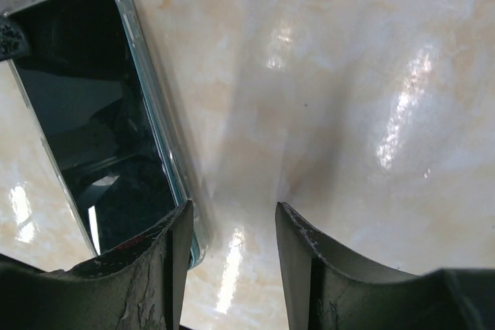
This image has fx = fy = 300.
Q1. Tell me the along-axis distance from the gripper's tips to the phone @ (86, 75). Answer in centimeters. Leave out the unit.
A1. 4.3

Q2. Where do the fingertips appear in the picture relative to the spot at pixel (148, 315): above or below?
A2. above

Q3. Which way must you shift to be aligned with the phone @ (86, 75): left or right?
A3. left

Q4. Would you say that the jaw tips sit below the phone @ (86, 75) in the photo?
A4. yes

